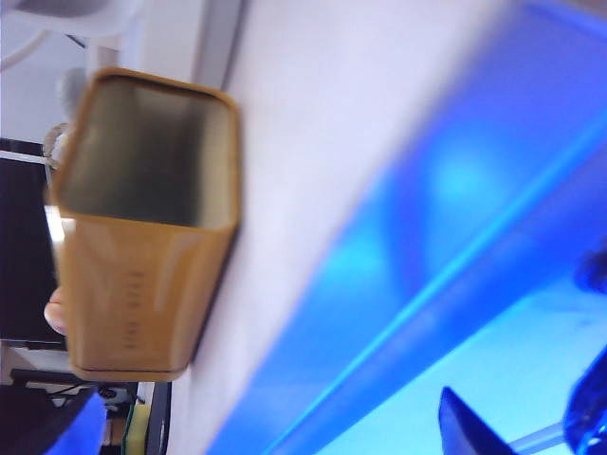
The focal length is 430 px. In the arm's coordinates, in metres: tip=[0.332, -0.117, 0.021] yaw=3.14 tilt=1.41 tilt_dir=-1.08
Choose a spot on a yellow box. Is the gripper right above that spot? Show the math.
Yellow box: at (142, 222)
Spot straight below the gripper: (273, 394)
Gap right in the picture ≈ -0.034 m
Gap up in the picture ≈ 0.054 m
Picture right, in the arm's axes = (cos(yaw), sin(yaw)) = (cos(3.14), sin(3.14)) = (-1.000, 0.002)
Picture up, in the arm's axes = (-sin(yaw), cos(yaw)) = (-0.002, -1.000)
Move = gap right × picture right + gap up × picture up = -0.034 × (-1.000, 0.002) + 0.054 × (-0.002, -1.000) = (0.034, -0.054) m
New position = tip + move = (0.332, -0.117) + (0.034, -0.054) = (0.366, -0.171) m
Distance to move = √(0.034² + (-0.054)²) = 0.064 m
Lined up (within 0.02 m)? 0.064 ≥ 0.02, so no
